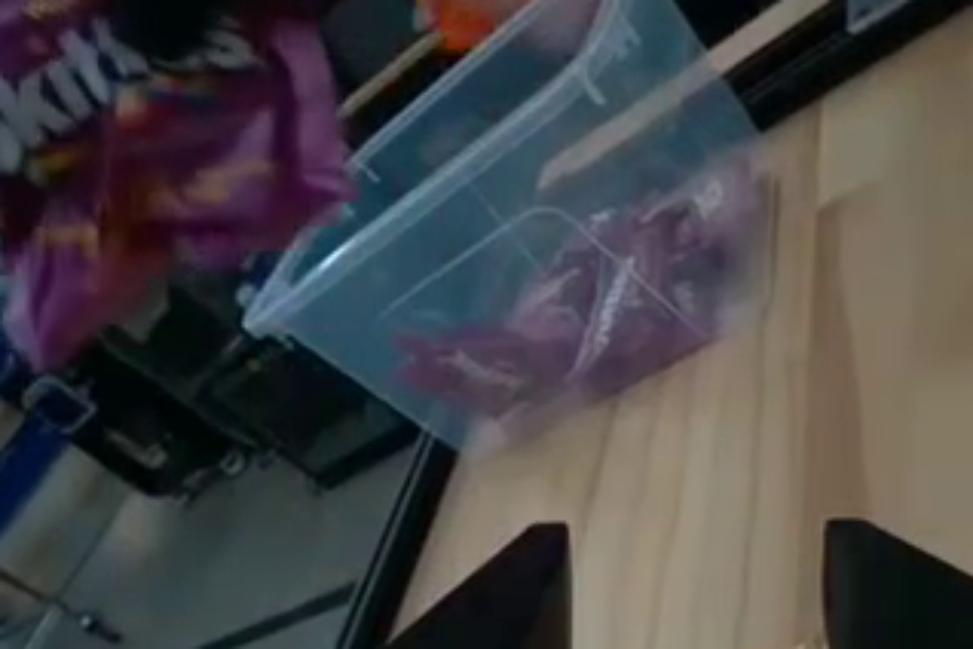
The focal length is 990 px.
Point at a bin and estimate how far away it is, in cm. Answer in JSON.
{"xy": [543, 258], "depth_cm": 46.2}
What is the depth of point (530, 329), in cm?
49.6
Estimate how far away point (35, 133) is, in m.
0.166
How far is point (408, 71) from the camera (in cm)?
276.3
